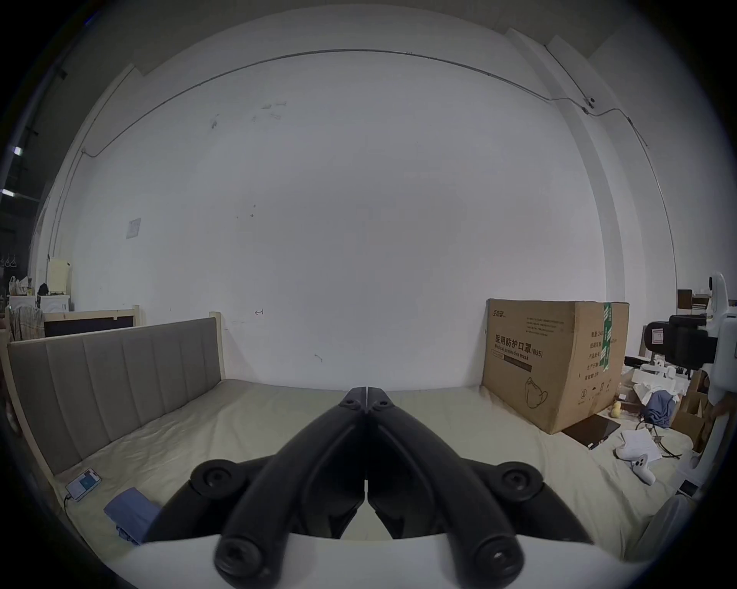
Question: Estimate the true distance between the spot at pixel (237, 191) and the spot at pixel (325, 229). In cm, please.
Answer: 63.6

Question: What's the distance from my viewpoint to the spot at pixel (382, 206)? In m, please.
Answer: 1.101

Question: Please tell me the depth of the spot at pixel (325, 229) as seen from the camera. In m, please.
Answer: 1.090

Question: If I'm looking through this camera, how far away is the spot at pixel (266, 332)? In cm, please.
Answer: 107.5

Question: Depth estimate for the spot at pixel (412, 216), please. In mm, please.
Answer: 1106

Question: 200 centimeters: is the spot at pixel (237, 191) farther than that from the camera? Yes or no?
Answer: No

